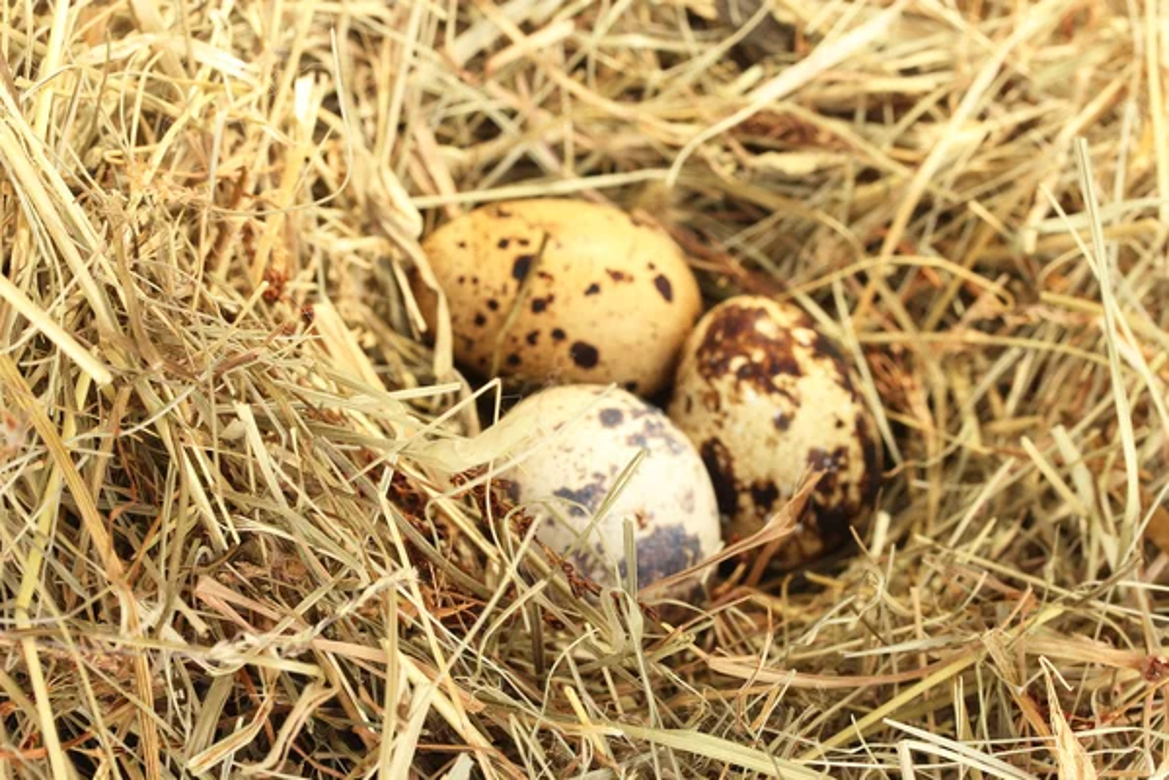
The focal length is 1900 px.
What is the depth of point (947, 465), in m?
0.232
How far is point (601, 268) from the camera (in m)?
0.220
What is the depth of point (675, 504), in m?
0.203
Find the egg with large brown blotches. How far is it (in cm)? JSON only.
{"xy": [562, 293], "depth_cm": 21.8}
